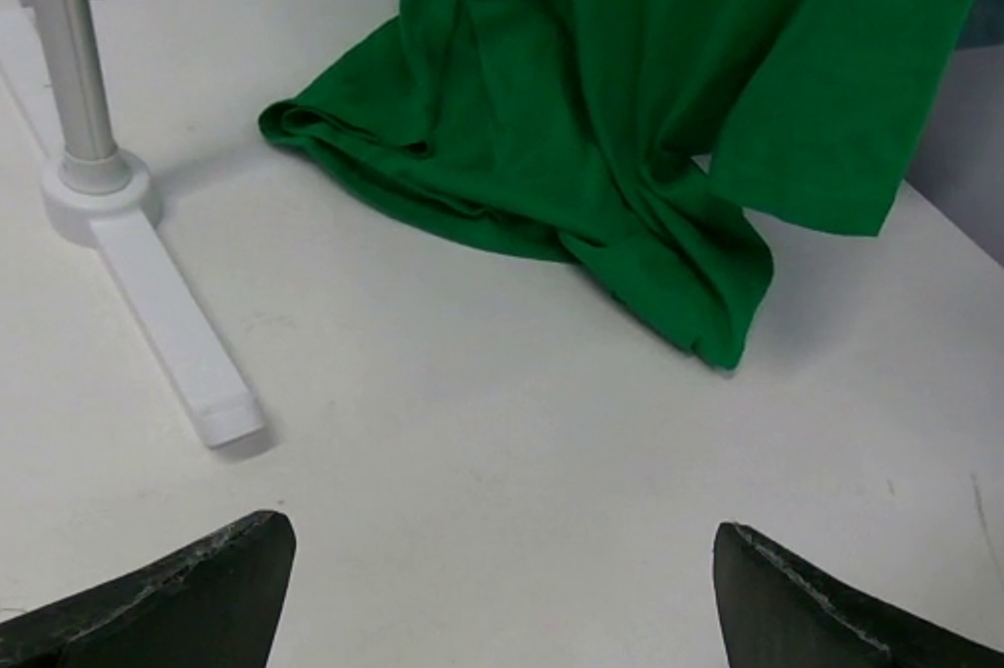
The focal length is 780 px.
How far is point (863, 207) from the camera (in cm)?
40.3
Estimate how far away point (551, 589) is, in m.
0.392
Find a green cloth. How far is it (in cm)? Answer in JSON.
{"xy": [531, 112], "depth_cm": 56.2}
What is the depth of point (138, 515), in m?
0.359
